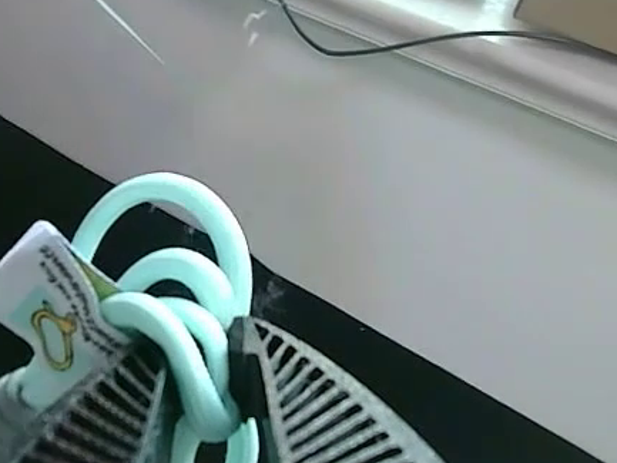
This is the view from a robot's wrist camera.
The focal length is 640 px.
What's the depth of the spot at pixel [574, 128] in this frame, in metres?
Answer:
0.353 metres
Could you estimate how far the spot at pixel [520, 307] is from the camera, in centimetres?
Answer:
44.0 centimetres
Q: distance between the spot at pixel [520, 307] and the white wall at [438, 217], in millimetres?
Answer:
82 millimetres
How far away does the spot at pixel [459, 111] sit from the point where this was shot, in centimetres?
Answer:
38.3 centimetres
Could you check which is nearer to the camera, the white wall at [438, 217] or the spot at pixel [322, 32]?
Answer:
the spot at pixel [322, 32]
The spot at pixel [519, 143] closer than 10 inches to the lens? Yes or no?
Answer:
no
